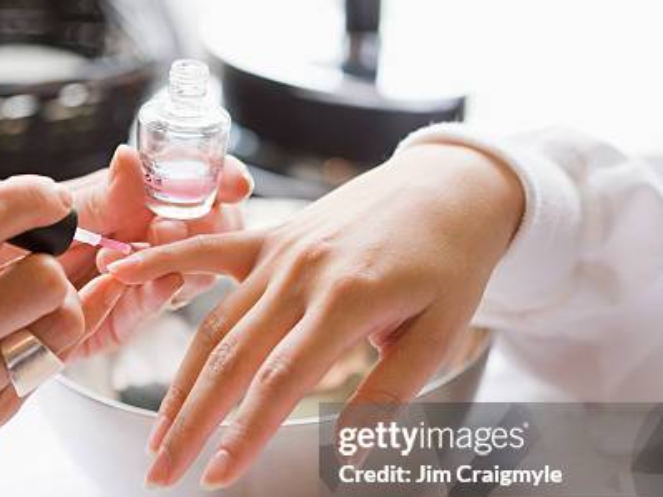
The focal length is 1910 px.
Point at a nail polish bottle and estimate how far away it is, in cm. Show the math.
Pixel: (183, 143)
Edges: (178, 218), (188, 60)
Size in the image = √((188 − 178)² + (218 − 60)²) = 158 px
Real size ≈ 6.5 cm
Depth = focal length × real size / size in the image = 1910 × 6.5 / 158 = 78.6 cm
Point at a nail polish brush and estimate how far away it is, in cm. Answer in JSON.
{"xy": [44, 233], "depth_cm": 68.4}
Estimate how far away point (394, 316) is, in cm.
73.3
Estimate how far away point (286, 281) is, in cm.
74.5
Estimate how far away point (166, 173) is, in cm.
78.5
